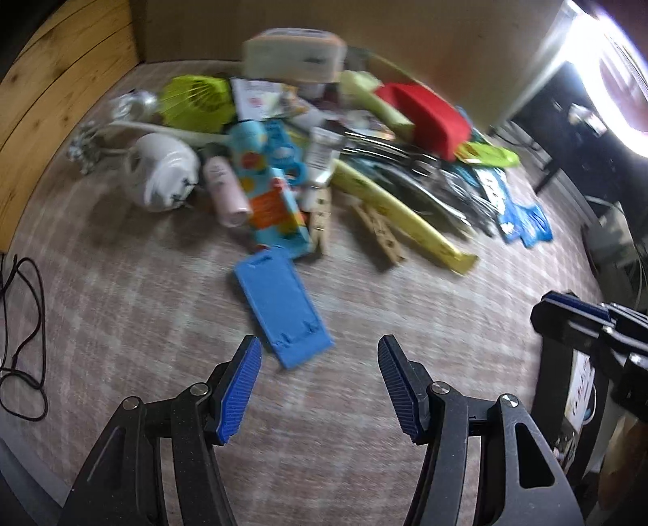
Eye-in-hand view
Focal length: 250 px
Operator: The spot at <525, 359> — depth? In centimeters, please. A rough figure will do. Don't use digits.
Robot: Eighteen centimetres.
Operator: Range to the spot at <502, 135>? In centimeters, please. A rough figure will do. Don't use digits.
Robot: Twenty-nine centimetres.
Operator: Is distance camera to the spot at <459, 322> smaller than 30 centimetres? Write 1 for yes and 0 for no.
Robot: 1
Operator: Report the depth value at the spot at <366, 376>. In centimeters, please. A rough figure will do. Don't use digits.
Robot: Fifteen centimetres.
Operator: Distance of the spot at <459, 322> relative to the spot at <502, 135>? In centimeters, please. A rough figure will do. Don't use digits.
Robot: Thirty-six centimetres.
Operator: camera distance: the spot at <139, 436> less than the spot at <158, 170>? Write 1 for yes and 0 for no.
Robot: 1
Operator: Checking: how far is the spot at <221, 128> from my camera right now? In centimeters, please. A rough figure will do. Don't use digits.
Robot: Fourteen centimetres.
